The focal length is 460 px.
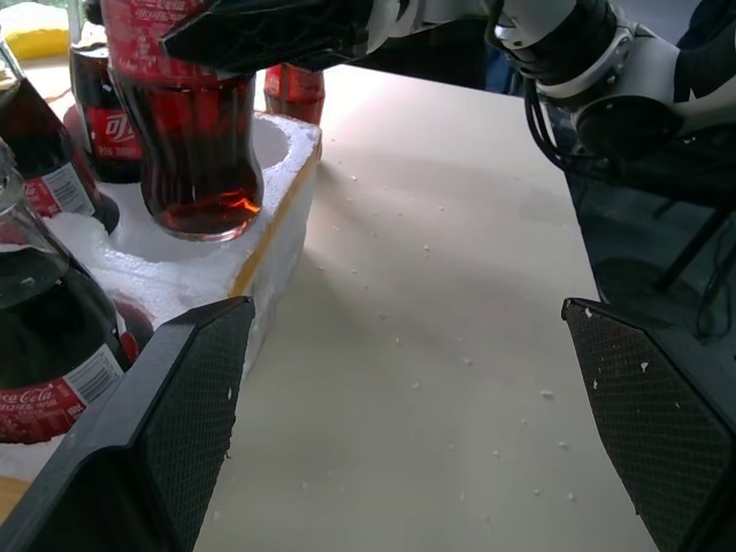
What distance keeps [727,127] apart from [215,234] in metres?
0.333

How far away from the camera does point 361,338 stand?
0.297 metres

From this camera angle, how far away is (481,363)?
11.61 inches

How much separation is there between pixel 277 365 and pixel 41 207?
146 mm

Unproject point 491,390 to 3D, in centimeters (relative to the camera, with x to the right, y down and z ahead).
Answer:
(7.7, 7.0, 28.1)

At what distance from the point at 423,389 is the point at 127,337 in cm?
17.1

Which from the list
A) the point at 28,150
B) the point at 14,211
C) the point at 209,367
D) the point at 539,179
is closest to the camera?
the point at 209,367

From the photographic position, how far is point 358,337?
297mm

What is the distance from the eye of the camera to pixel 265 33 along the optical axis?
0.519 ft

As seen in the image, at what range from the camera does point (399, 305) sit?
0.322 metres

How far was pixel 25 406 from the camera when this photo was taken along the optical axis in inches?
5.48

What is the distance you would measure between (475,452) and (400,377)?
60 millimetres

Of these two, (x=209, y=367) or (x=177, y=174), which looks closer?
(x=209, y=367)

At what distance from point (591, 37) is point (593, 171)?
11.3 centimetres

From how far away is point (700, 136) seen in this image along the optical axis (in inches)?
12.18

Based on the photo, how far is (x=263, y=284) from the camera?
9.96 inches

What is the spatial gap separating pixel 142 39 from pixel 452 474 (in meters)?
0.239

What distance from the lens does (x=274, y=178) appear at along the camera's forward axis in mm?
244

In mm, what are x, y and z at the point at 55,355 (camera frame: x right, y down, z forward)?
(-97, 24, 139)

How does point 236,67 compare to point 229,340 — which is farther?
point 236,67

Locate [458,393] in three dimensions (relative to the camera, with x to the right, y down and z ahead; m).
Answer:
(0.055, 0.071, 0.276)

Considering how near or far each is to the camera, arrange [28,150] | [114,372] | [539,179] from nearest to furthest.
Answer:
[114,372]
[28,150]
[539,179]

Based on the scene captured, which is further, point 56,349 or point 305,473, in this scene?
point 305,473
